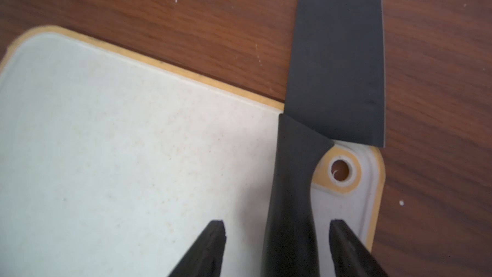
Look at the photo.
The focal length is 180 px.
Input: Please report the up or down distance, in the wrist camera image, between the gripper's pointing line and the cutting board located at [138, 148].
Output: up by 1.7 cm
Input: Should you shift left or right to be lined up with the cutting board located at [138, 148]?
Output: left
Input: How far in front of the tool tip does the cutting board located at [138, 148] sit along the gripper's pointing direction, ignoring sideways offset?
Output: 3.9 cm
